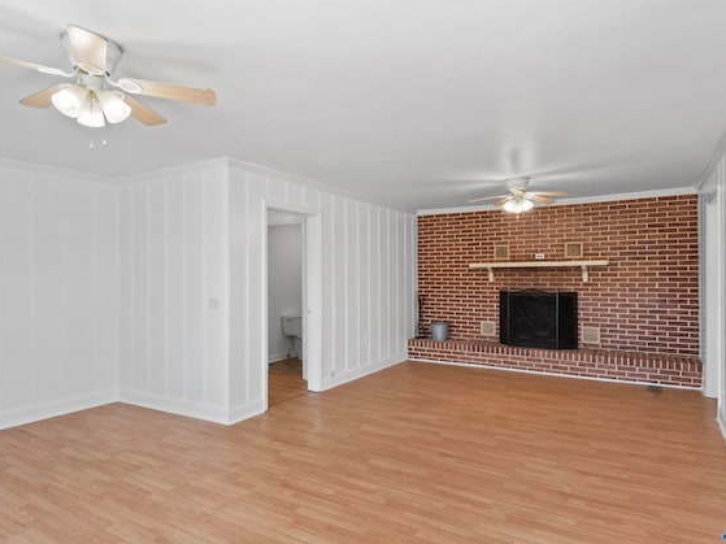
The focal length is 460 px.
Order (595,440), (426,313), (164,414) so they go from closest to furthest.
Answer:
1. (595,440)
2. (164,414)
3. (426,313)

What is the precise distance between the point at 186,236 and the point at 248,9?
121 inches

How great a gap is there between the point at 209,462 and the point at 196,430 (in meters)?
0.77

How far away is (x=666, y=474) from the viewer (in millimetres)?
3075

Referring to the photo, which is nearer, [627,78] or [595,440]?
[627,78]

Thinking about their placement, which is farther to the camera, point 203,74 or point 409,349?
point 409,349

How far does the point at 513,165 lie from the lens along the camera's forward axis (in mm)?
4364

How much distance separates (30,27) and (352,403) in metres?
3.98

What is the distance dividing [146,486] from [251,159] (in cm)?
267

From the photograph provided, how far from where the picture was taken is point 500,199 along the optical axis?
5.12m

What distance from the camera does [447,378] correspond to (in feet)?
19.5

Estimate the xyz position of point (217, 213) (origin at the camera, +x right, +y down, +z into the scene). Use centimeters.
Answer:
(-133, -53, 423)

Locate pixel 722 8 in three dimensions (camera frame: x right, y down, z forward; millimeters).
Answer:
(1371, -1005, 1772)

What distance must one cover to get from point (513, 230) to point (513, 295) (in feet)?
3.16

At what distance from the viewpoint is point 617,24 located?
187cm

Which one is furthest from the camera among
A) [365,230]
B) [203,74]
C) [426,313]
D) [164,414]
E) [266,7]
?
[426,313]

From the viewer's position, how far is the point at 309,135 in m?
3.41

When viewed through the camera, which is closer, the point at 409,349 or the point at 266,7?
the point at 266,7

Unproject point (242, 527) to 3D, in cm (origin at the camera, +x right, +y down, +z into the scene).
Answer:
(-64, 137, 247)

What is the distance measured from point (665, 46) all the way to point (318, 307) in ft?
13.1

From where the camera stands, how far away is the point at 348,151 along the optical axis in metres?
3.86

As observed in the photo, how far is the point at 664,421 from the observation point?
4169 millimetres

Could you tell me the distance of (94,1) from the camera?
66.2 inches
